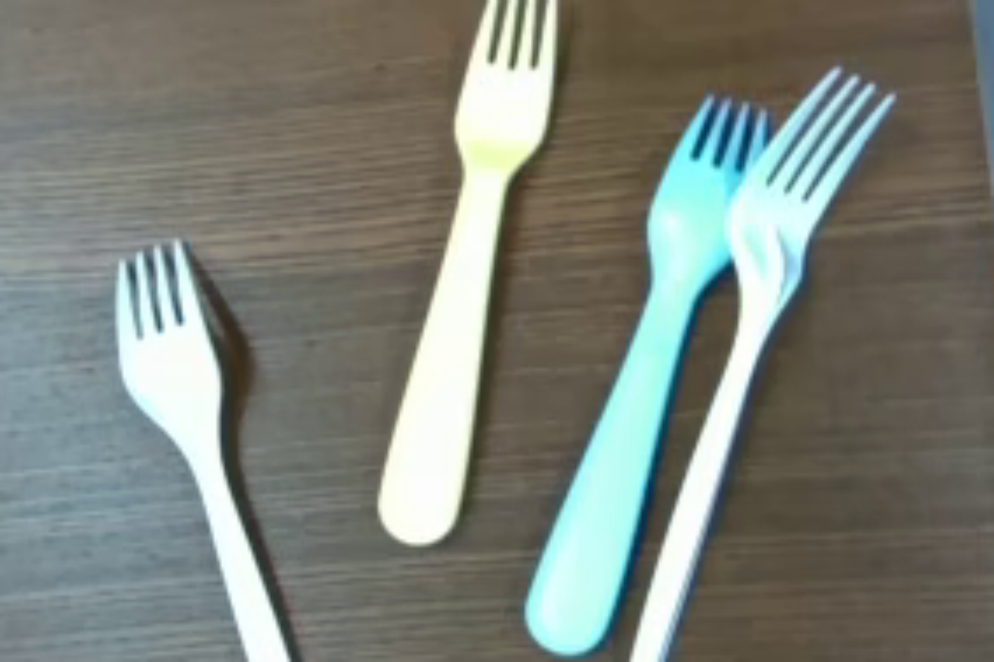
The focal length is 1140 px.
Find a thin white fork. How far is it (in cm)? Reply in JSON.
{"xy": [169, 366], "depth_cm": 32.2}
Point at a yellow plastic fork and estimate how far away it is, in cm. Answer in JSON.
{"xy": [512, 57], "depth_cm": 32.7}
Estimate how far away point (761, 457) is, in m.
0.303
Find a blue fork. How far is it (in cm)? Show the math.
Pixel: (596, 523)
Edges: (557, 654), (732, 103)
Size in the image = √((732 − 557)² + (654 − 103)²) = 578 px
Actual size ≈ 15.9 cm
Distance = focal length × actual size / size in the image = 1140 × 15.9 / 578 = 31.4 cm
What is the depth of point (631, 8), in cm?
32.7
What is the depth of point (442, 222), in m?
0.328
